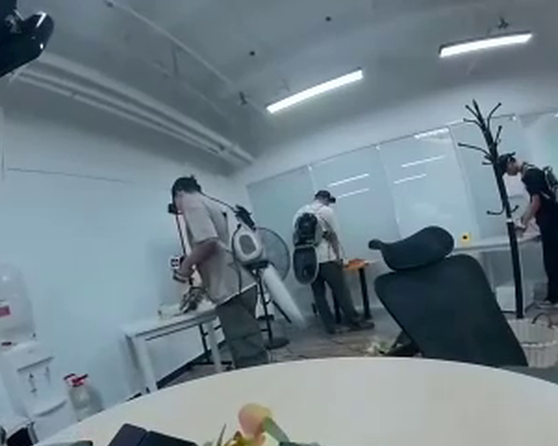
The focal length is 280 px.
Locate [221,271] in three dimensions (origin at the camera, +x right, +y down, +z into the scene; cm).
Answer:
(-31.3, 26.2, 154.2)

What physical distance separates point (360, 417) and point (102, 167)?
282.7 centimetres

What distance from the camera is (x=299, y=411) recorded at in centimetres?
42.5

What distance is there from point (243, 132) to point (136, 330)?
4235 mm

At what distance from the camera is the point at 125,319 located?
2.065m

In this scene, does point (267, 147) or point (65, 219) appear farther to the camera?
point (267, 147)

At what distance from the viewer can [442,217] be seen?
415.9 cm

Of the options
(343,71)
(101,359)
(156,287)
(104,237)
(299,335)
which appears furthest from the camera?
(343,71)

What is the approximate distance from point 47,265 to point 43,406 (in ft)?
3.407

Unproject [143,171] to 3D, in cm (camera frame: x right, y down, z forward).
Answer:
(-144.6, -64.4, 295.5)

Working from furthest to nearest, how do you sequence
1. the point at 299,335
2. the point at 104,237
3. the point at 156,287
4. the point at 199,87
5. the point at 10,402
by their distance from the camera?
the point at 199,87
the point at 299,335
the point at 156,287
the point at 104,237
the point at 10,402

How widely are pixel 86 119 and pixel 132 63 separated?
41.57 inches

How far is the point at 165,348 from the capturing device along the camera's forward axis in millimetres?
2422

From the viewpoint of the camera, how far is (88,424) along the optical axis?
37.7cm

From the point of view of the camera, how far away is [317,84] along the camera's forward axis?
350.9 centimetres

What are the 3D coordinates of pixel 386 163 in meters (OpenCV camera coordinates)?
(1.593, -0.904, 4.438)

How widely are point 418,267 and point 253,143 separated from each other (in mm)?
4423

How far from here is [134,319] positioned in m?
2.161

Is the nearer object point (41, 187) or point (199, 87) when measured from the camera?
point (41, 187)

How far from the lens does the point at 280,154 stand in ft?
16.073

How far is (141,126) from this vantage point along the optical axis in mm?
3183

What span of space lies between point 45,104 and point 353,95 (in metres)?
4.147

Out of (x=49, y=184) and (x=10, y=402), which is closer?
(x=10, y=402)
